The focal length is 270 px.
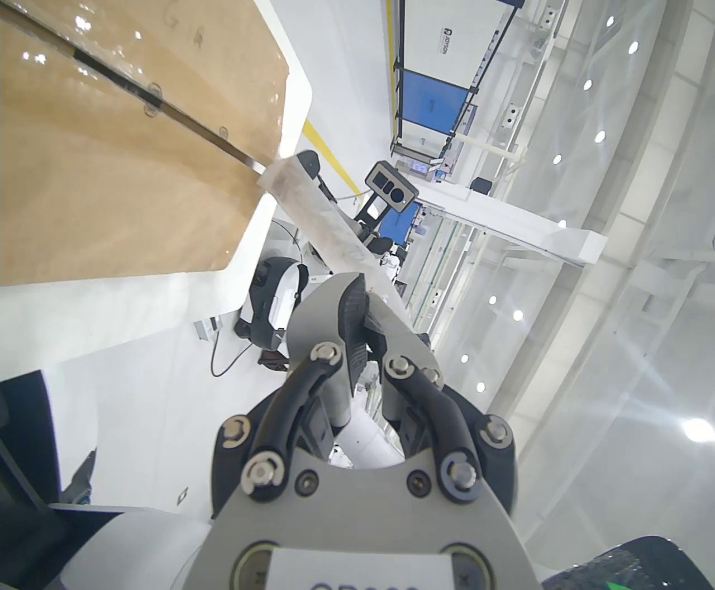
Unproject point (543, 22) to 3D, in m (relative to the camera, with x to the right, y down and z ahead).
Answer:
(3.106, -4.732, 4.089)

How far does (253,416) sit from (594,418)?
537.7 centimetres

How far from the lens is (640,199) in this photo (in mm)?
3697

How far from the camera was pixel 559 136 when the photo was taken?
5058mm

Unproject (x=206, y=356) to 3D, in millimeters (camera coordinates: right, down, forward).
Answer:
(-1084, 421, 1818)

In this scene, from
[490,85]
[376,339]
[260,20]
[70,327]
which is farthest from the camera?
[490,85]

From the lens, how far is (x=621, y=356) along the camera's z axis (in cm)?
370.0

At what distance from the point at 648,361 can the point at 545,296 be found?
186.3 cm

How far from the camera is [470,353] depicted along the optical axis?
634.0 cm

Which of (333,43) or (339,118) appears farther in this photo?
(339,118)

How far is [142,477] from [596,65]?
27.924 ft

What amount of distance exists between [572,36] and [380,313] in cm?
783.1

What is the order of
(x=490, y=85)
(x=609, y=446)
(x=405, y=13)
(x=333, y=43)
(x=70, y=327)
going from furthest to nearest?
(x=490, y=85) → (x=609, y=446) → (x=405, y=13) → (x=333, y=43) → (x=70, y=327)

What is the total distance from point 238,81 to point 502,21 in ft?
10.07

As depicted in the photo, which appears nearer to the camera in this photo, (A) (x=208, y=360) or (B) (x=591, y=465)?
(A) (x=208, y=360)

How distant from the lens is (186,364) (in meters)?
1.63

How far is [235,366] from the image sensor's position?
91.80 inches

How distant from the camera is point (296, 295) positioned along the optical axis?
7.163 ft

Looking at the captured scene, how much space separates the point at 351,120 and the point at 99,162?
314.4cm

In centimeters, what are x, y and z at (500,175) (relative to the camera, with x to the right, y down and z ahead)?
(291.3, -256.2, 557.5)

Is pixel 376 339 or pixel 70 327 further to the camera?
pixel 70 327

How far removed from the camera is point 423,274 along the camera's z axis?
7.00 meters

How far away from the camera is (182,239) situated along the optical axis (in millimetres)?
236
